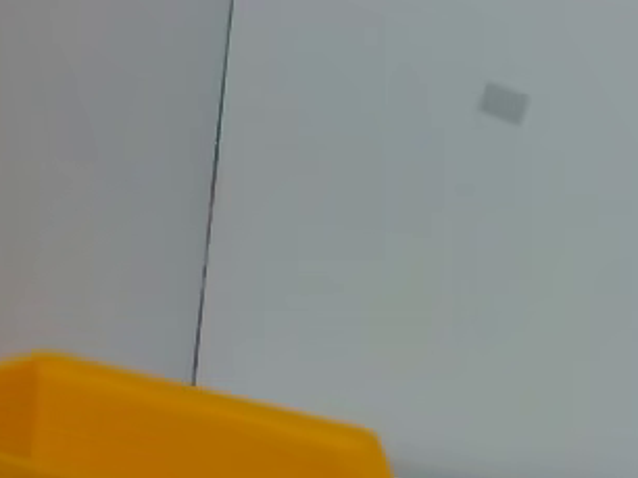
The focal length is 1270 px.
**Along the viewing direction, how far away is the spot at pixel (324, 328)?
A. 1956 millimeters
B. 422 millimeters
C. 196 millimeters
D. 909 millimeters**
D. 909 millimeters

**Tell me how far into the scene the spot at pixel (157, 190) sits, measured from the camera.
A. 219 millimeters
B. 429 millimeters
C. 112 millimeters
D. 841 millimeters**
D. 841 millimeters

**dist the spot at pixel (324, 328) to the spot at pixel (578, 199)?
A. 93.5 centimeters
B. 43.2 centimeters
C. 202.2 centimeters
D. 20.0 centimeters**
D. 20.0 centimeters

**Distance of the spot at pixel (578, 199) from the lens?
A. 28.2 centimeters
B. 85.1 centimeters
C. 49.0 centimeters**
B. 85.1 centimeters

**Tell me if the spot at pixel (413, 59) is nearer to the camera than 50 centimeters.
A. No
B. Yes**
A. No

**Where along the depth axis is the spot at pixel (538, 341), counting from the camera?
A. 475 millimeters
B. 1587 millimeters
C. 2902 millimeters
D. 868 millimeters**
D. 868 millimeters

